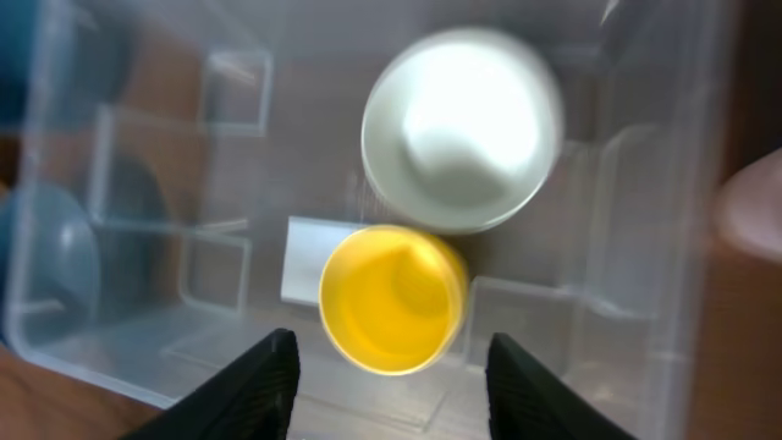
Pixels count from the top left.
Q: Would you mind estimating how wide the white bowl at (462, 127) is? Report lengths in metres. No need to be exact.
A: 0.12 m
